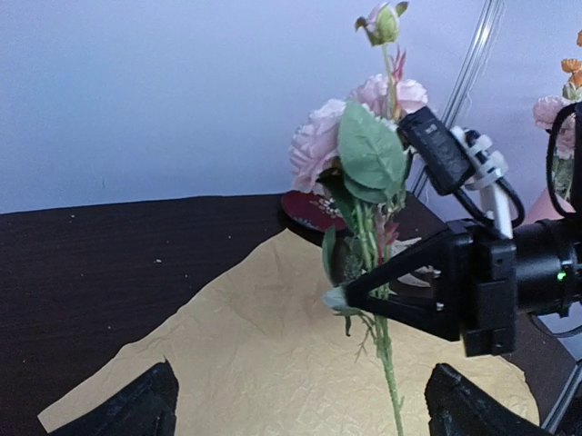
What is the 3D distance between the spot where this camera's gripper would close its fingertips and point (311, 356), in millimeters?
312

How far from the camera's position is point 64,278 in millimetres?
361

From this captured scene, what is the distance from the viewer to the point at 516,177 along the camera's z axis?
66.0 centimetres

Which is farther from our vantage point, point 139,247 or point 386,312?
point 139,247

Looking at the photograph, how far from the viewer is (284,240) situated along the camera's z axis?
565 mm

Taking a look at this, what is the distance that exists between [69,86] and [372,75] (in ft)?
2.01

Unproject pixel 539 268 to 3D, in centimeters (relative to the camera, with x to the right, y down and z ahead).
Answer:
(13.4, 2.3, 13.3)

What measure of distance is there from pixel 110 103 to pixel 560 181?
80.8 centimetres

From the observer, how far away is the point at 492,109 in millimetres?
690

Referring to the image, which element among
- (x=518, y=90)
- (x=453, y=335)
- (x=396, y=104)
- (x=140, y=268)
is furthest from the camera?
(x=518, y=90)

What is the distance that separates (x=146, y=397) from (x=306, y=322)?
1.203 feet

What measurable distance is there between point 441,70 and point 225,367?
0.84 meters

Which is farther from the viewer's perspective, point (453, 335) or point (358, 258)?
point (358, 258)

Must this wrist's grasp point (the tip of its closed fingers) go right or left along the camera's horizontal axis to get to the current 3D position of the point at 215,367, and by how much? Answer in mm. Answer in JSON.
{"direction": "left", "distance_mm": 102}

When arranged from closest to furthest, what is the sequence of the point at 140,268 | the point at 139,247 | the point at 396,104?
the point at 396,104 → the point at 140,268 → the point at 139,247

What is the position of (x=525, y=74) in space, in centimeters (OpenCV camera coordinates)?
(59.0, -39.7, 58.0)

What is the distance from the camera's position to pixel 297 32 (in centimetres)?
49.7

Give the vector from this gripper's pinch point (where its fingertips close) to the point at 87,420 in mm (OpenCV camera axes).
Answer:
(-54, -5, -40)

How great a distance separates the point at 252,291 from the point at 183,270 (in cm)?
11.3

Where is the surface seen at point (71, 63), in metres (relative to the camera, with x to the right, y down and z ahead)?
(-0.367, -0.265, 0.351)

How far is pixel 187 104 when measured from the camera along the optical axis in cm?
49.8

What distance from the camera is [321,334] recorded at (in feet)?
1.36

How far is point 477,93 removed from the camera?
721 millimetres

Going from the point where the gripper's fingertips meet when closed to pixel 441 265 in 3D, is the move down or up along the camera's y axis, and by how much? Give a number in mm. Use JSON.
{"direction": "up", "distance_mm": 31}

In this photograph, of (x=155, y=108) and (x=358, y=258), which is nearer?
(x=358, y=258)

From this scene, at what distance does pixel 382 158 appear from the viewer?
0.16 metres

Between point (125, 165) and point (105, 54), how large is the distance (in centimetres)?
21.3
